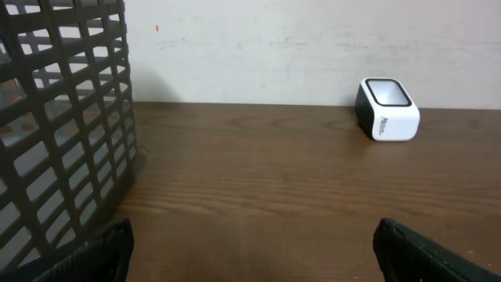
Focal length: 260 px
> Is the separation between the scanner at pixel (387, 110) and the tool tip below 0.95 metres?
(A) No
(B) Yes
B
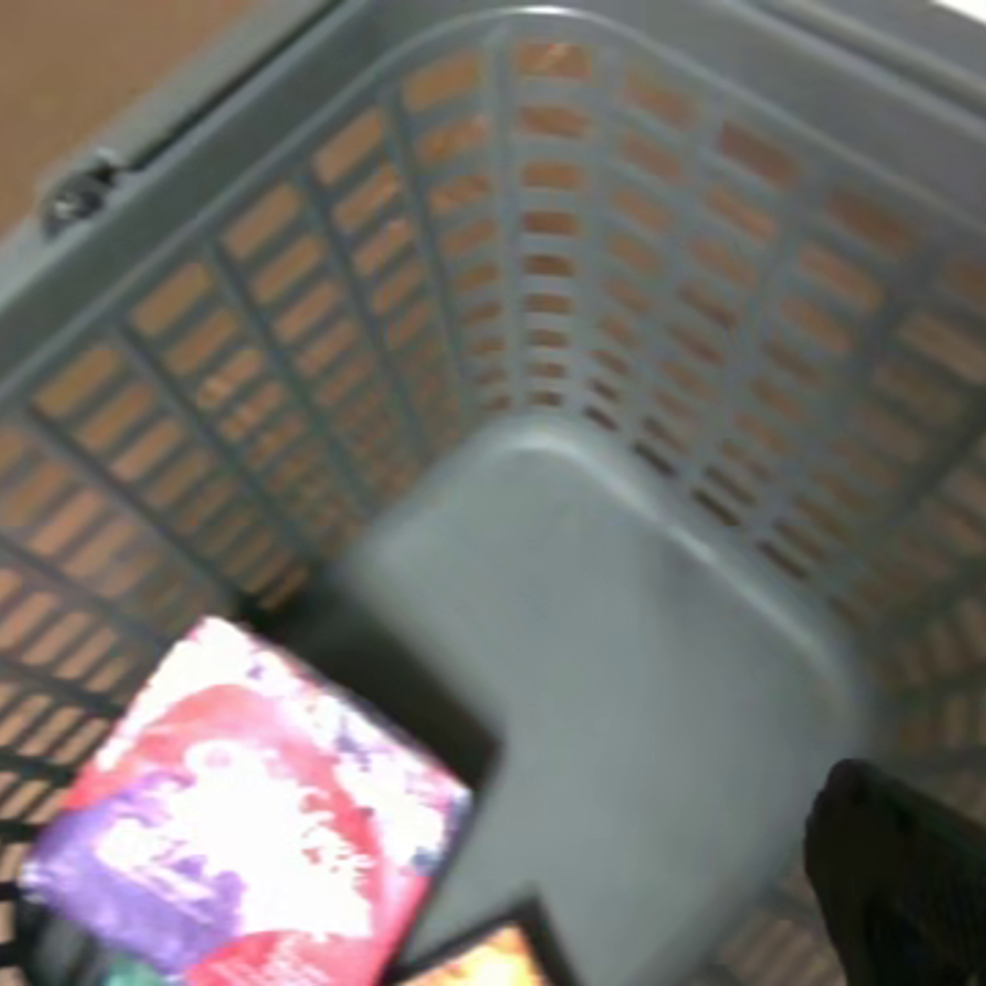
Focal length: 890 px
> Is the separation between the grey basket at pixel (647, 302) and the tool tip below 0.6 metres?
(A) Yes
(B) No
A
